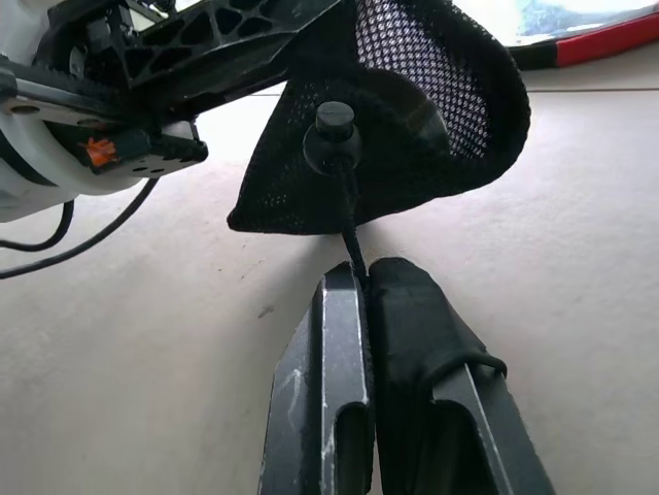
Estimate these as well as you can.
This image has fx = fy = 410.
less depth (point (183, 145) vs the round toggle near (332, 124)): the round toggle near (332, 124)
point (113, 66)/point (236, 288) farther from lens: point (236, 288)
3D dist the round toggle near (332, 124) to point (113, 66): 67 millimeters
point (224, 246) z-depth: 223 millimeters
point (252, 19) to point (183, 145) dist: 52 millimeters
